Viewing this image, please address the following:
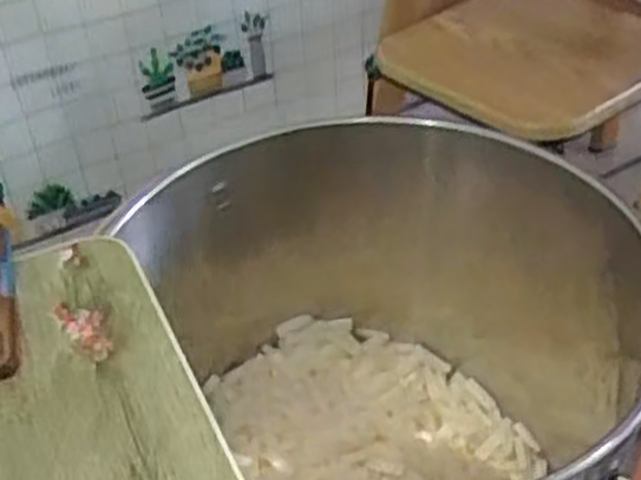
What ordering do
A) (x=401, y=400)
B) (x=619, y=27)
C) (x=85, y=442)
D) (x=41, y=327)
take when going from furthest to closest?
(x=619, y=27)
(x=401, y=400)
(x=41, y=327)
(x=85, y=442)

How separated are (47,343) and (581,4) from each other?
0.877 meters

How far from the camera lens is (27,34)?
115.0 centimetres

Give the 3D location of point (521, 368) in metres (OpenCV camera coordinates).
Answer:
(0.238, 0.153, 1.056)

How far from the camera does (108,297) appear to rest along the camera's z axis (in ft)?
2.094

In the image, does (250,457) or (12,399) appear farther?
(250,457)

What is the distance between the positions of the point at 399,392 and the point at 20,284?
49.4cm

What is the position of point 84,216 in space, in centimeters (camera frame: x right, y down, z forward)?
(-34.9, -3.5, 132.2)

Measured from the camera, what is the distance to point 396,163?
35.84 inches

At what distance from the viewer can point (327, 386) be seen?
970mm

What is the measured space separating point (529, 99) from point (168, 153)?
22.68 inches

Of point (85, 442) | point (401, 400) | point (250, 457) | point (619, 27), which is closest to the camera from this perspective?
point (85, 442)

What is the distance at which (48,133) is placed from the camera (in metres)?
1.227

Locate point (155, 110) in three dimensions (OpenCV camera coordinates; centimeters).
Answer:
(-24.0, -18.8, 130.7)

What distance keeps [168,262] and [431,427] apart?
346mm

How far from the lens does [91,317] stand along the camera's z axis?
24.25 inches

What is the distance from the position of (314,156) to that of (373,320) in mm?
250

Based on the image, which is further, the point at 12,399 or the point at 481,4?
the point at 481,4

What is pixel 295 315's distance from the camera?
103.3cm

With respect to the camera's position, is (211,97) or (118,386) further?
(211,97)

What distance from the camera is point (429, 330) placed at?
1046 millimetres

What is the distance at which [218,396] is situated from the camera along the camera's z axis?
0.962m

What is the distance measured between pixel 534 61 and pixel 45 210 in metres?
0.698
